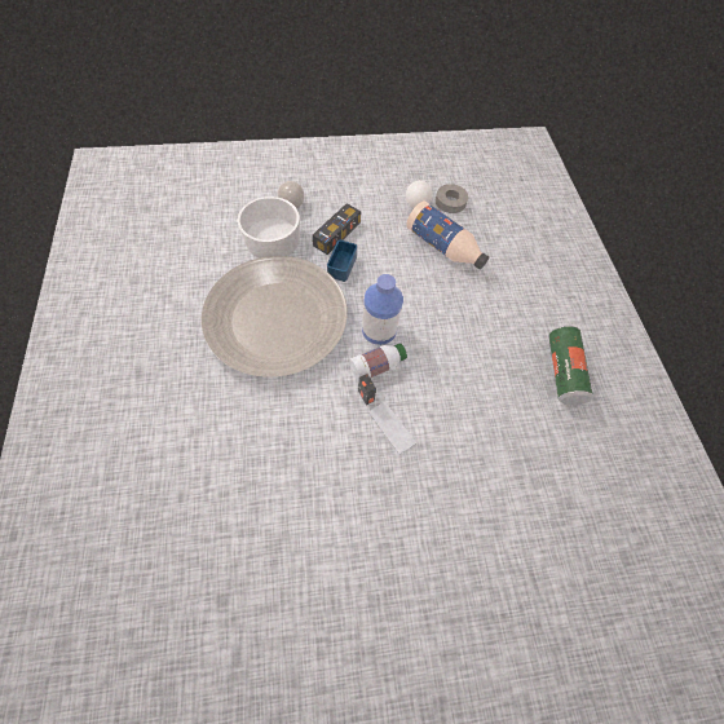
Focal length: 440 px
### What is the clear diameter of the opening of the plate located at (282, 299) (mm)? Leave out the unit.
256

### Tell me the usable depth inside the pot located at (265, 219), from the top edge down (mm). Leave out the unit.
50

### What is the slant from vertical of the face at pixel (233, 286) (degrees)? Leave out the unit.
66

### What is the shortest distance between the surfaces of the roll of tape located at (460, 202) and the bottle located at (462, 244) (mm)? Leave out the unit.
48

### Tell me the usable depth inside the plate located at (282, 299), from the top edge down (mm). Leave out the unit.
22

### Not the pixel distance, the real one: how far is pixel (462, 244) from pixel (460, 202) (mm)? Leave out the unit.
160

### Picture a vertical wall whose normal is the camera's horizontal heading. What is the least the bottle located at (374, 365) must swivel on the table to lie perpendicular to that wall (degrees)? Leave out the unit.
60

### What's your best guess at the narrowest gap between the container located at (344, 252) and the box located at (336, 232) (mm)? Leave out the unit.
10

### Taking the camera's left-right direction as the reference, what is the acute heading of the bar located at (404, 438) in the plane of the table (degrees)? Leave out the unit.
55

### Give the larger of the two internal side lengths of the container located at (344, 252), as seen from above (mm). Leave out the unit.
67

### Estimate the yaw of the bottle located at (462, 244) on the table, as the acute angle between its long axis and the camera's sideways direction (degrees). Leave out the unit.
44

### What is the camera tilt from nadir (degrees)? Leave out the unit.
28

